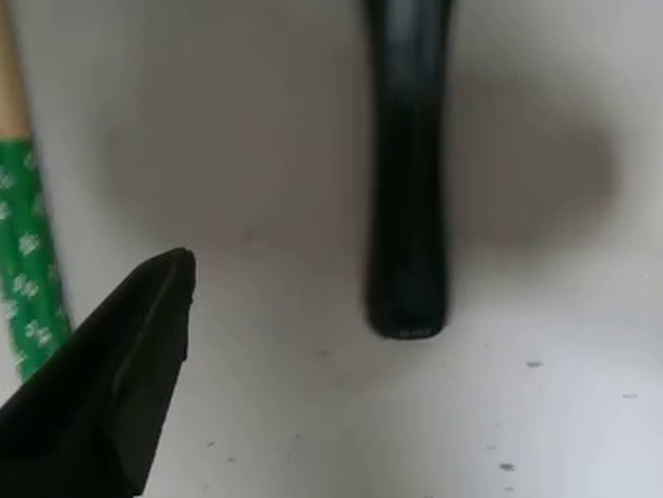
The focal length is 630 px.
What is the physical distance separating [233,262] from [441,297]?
0.055m

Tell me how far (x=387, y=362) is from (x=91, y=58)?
10.4 centimetres

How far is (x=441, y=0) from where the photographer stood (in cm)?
14.4

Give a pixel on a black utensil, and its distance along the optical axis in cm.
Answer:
(406,172), 15.4 cm

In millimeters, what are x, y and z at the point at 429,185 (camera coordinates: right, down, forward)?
(24, -16, 155)

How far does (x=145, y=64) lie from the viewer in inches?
6.06

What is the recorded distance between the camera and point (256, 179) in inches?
6.34

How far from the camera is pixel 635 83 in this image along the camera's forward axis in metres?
0.145

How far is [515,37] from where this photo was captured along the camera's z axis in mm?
145

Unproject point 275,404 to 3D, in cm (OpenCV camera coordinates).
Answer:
(-1.5, 4.3, 17.5)

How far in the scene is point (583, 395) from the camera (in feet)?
0.540

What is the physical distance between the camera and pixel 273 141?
6.21 inches

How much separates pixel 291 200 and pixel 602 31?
0.084 m

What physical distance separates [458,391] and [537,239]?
47mm

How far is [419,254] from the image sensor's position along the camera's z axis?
158mm
